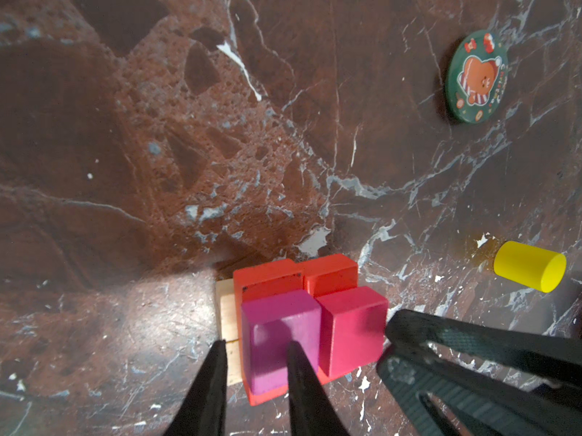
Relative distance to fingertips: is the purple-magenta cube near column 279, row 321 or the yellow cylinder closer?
the purple-magenta cube
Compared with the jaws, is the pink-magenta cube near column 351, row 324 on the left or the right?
right
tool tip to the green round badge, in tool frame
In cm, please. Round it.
right by 13 cm, up by 9 cm, forward by 10 cm
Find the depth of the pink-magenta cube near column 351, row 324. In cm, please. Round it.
10 cm
